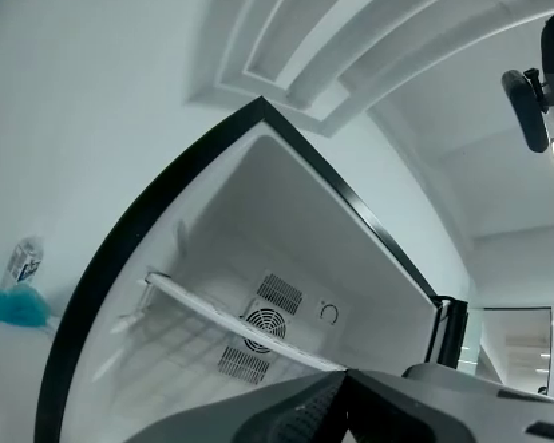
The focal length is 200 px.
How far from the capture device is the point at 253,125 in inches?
7.22

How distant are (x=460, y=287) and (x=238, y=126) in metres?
2.216

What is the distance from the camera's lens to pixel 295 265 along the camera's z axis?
1.223 feet

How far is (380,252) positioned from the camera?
216 mm

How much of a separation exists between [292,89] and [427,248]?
1339 millimetres

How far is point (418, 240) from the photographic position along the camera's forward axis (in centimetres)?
115.2

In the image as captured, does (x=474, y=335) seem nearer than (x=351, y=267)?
No

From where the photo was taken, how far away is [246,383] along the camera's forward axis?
0.289 meters

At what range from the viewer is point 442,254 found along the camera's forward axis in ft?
4.196

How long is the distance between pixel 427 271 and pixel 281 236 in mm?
1341

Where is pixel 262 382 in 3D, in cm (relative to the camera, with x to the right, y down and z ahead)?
(-4.3, 28.2, 29.9)

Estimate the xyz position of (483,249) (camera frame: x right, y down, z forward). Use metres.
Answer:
(2.815, 0.253, 1.830)

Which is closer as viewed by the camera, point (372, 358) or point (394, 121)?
point (372, 358)

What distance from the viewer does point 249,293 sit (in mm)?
338

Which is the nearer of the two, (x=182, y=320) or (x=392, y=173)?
(x=182, y=320)

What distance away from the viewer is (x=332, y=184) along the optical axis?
202 millimetres

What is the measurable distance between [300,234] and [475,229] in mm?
3117

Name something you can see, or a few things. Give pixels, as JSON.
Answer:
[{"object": "wire shelf", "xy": [224, 320]}, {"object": "open fridge", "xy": [82, 323]}]
